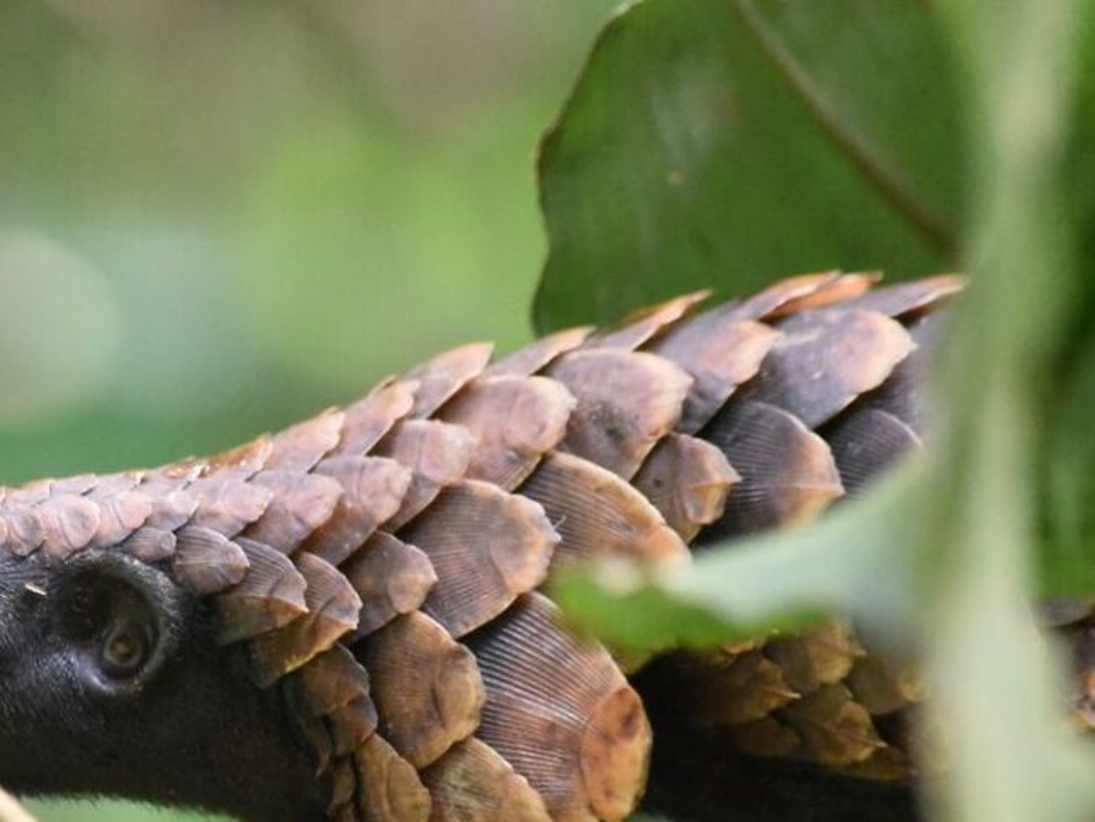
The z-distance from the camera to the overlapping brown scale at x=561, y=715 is 15.3 inches.
